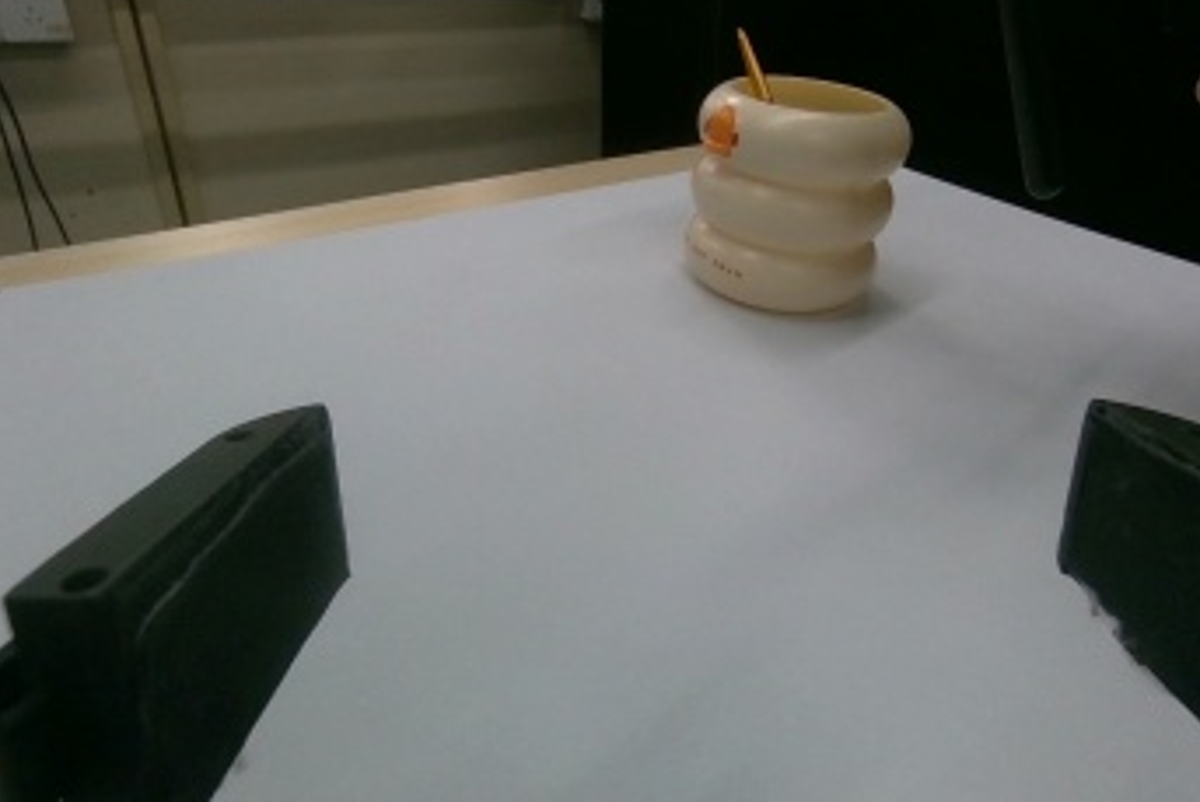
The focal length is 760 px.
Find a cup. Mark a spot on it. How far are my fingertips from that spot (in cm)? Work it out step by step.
Where the fingertips would meet: at (691, 433), depth ≈ 11.4 cm
Cup: at (795, 201), depth ≈ 34.9 cm
Forward = object depth − fingertip depth = 34.9 − 11.4 = 23.5 cm
Right of the fingertips ≈ 6.8 cm
Down from the fingertips ≈ -9.1 cm
Total distance = √(forward² + right² + down²) = √(23.5² + 6.8² + (-9.1)²) = 26.1 cm
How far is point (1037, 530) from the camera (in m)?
0.261
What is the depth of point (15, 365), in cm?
29.2
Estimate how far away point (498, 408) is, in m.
0.296
